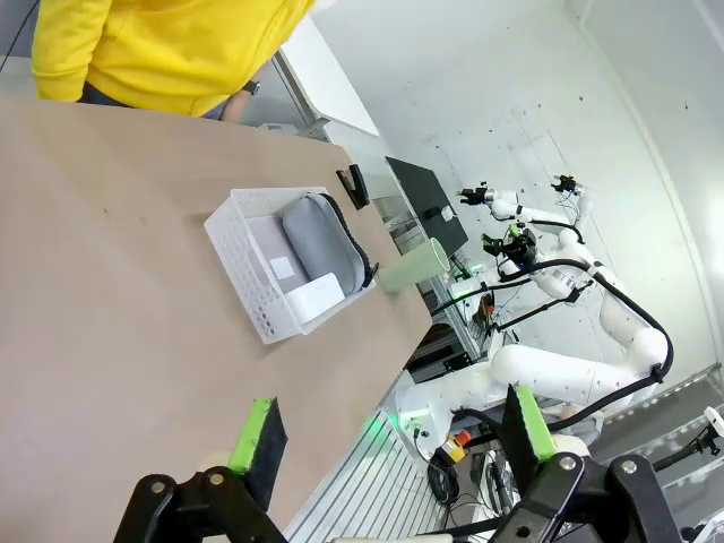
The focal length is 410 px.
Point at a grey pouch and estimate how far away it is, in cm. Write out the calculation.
Location: (315, 226)
Edges: (296, 200), (356, 291)
Size in the image = √((356 - 296)² + (291 - 200)²) = 109 px
Actual size ≈ 18.6 cm
Distance = focal length × actual size / size in the image = 410 × 18.6 / 109 = 70.0 cm
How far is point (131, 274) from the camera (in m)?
0.412
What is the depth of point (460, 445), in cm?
113.7
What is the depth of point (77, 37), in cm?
38.7
